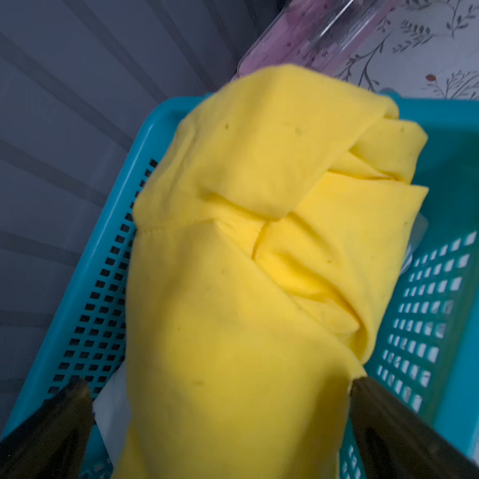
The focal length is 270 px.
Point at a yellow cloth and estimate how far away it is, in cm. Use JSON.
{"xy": [278, 205], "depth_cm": 10.3}
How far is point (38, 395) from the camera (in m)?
0.224
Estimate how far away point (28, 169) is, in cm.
19.9
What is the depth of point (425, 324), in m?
0.134
